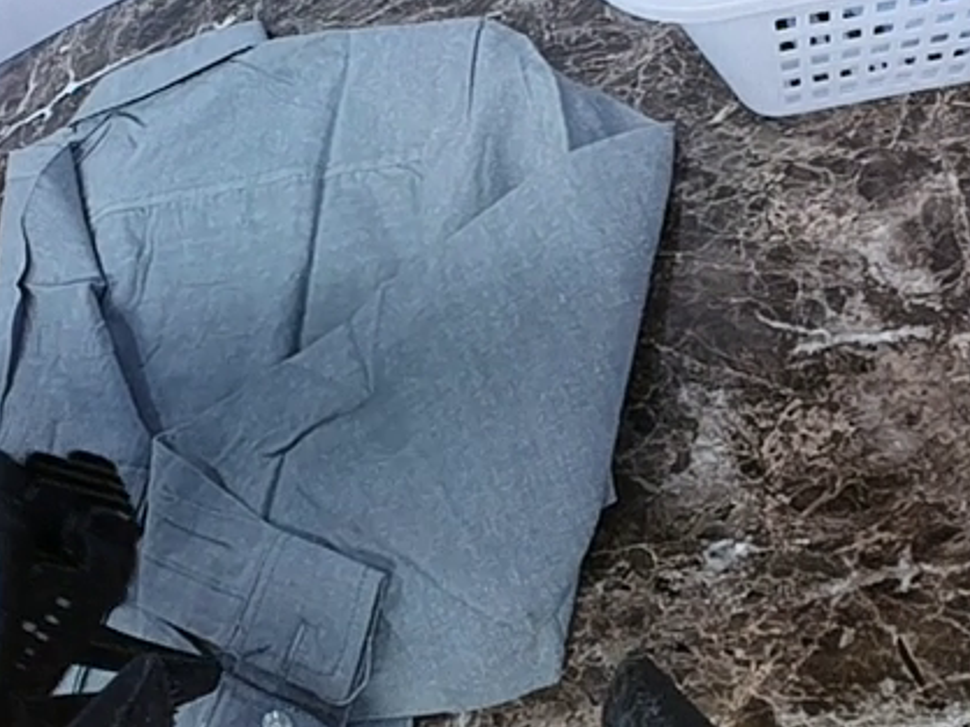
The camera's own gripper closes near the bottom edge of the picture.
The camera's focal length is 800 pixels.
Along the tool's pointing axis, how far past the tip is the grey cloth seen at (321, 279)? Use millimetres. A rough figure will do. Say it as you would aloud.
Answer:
Two hundred fifty millimetres.
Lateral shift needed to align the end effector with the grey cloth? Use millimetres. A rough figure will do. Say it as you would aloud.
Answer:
Left by twenty-nine millimetres.
